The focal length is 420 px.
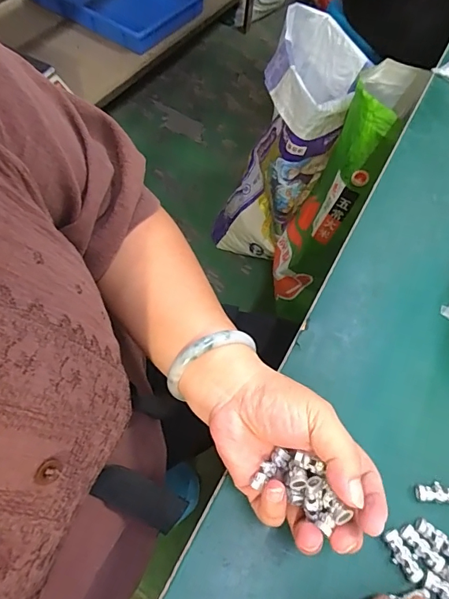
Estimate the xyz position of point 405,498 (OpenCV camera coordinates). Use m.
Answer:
(0.128, 0.140, 0.299)

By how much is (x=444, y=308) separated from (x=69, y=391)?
0.315m

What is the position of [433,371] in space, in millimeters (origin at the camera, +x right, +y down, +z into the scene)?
(173, 59, 346)

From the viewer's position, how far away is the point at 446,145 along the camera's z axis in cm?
46.6

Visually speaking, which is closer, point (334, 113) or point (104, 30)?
point (334, 113)

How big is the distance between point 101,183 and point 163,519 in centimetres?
24.4

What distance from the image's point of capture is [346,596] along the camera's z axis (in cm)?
27.0

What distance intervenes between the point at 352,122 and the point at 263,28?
1284 millimetres

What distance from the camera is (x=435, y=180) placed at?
439mm

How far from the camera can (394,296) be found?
37.5cm

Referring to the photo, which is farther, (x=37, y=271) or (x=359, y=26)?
(x=359, y=26)

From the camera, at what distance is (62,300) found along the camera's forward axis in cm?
22.4

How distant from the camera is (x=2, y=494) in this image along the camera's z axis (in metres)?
0.202

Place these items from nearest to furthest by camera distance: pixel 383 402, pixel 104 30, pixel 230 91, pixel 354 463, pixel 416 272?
pixel 354 463, pixel 383 402, pixel 416 272, pixel 104 30, pixel 230 91

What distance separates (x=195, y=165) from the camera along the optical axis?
54.82 inches

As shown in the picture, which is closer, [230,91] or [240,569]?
[240,569]

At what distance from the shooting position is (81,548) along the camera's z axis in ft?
0.960

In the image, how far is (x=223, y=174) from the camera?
129.3 cm

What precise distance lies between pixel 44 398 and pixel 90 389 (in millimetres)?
31

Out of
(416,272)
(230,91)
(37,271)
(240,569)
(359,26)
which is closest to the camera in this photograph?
(37,271)

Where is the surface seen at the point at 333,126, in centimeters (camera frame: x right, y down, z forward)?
(20.3, -32.3, 75.9)

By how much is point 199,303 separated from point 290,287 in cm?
66.9

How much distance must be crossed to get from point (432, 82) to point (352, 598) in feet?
1.814
